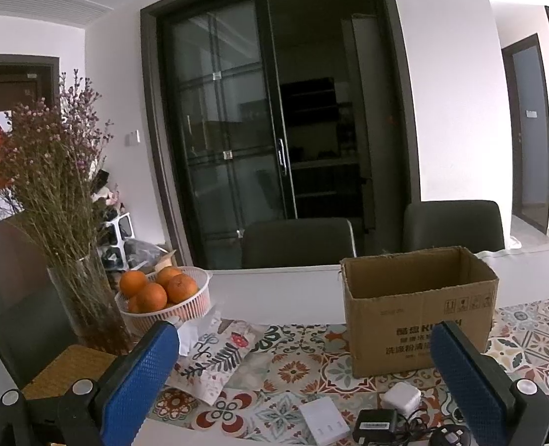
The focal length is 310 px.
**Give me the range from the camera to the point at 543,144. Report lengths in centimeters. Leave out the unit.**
236.3

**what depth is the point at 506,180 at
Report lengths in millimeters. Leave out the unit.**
1373

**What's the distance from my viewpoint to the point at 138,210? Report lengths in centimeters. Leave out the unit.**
198.3

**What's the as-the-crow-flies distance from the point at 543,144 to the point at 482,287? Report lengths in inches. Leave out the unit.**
139.3

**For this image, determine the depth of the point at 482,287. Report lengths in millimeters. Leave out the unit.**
353

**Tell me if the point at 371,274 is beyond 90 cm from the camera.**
No

